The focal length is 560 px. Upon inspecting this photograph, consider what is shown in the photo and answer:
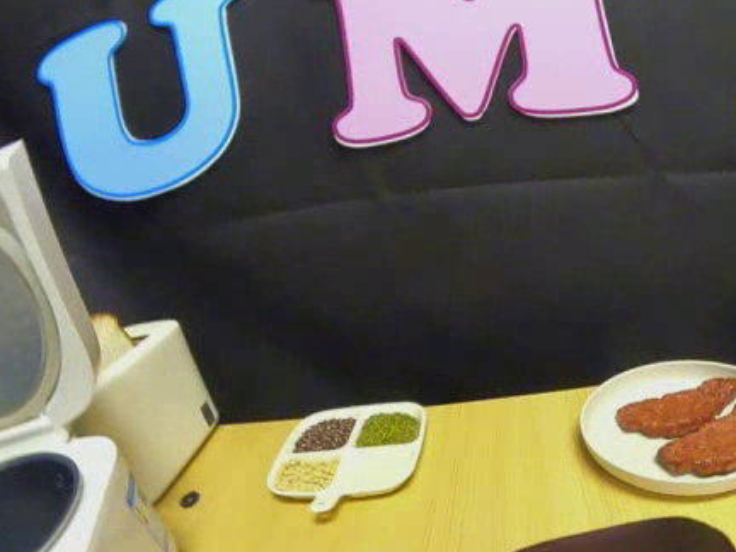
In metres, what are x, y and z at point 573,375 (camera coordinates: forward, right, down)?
(0.675, 0.269, 0.148)

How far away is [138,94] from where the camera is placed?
25.00 inches

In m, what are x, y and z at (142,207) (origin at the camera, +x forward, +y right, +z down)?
(0.680, -0.303, -0.110)

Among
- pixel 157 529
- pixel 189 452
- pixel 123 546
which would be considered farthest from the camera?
pixel 189 452

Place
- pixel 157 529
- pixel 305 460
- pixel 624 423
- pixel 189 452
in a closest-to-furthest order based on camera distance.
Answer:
pixel 157 529 < pixel 624 423 < pixel 305 460 < pixel 189 452

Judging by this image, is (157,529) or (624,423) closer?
(157,529)

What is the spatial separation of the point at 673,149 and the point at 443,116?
281 mm

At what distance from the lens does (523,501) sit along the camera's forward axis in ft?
1.34

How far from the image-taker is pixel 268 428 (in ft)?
2.13

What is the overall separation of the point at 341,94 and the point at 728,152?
48.1cm

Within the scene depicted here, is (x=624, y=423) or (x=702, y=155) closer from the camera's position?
(x=624, y=423)

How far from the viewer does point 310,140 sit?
2.117ft

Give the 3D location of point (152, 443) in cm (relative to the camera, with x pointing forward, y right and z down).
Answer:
(54.7, -24.8, 19.3)

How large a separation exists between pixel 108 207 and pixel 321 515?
52.3 cm

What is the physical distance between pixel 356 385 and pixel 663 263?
1.458 feet

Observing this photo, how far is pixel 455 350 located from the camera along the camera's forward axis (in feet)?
2.27

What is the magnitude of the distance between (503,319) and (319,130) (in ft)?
1.15

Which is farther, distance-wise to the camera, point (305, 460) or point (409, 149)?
point (409, 149)

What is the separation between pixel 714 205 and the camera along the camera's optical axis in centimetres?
58.6

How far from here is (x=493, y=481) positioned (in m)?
0.45

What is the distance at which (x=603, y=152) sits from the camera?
595mm

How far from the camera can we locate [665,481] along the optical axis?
351mm

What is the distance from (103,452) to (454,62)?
1.862 feet
